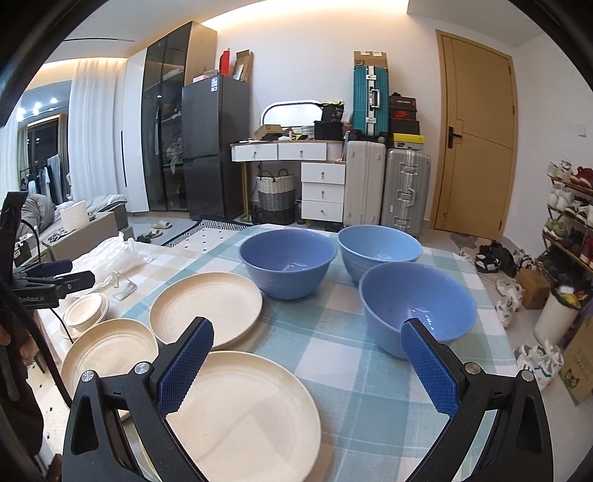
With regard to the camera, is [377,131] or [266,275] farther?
[377,131]

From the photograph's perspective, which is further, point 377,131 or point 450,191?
point 450,191

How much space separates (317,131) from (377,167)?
637mm

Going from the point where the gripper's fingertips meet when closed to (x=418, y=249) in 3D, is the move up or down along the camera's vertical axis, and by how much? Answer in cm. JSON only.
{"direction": "up", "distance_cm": 5.0}

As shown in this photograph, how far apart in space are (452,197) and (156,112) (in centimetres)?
388.1

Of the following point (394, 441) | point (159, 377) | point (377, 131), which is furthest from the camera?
point (377, 131)

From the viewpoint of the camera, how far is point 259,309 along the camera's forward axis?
376 millimetres

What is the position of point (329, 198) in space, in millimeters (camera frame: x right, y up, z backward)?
(198, 516, -2005)

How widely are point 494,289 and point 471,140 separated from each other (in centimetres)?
165.9

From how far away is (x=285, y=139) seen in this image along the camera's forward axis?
6.188 ft

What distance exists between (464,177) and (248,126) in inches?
102.84

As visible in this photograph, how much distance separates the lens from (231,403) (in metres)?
0.23

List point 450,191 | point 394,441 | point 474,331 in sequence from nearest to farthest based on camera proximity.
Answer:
point 394,441 < point 474,331 < point 450,191

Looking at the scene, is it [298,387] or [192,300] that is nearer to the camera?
[298,387]

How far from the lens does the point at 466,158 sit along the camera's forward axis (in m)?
1.91

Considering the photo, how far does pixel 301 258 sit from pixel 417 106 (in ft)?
7.60

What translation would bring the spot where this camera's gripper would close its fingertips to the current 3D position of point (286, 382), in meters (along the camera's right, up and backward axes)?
(-0.028, -0.125, -0.128)

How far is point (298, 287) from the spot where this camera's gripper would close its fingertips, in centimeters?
25.9

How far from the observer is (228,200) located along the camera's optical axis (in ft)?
7.75

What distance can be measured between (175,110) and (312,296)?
297.2 cm

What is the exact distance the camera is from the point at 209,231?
212.5 centimetres

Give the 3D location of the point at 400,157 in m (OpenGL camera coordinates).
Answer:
(0.770, 0.814, -1.648)

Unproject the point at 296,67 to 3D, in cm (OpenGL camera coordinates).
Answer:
(-12.3, 210.4, -189.8)

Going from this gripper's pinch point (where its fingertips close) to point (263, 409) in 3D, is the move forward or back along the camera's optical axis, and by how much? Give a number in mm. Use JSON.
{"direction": "forward", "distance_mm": 95}

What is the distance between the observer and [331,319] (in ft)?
1.27

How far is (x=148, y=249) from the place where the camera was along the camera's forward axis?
2.527 feet

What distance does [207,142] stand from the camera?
2.04 meters
